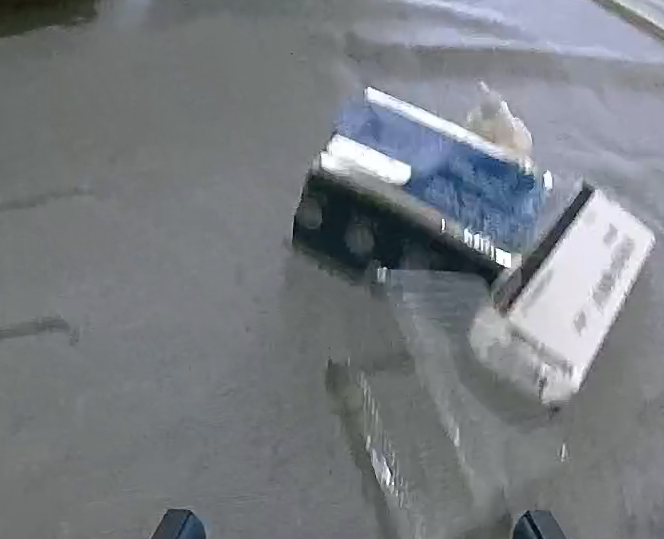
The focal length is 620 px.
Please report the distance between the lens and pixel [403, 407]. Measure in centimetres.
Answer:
21.5
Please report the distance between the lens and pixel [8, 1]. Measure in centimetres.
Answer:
38.5
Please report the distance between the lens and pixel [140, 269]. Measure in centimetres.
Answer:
24.2
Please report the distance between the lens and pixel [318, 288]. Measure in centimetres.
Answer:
24.4
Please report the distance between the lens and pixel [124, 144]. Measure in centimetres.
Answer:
28.8
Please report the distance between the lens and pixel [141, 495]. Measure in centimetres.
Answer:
18.5
